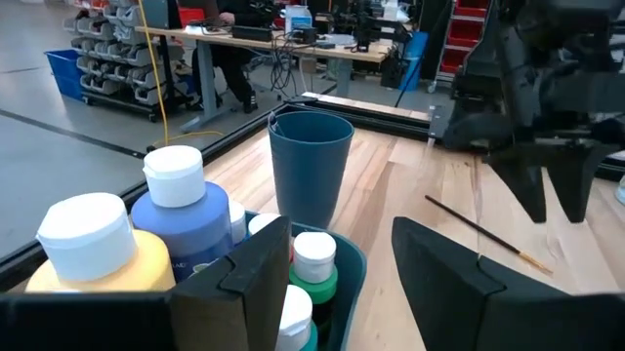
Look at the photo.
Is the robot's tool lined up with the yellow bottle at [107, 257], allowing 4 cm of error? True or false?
False.
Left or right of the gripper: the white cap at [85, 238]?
Left.
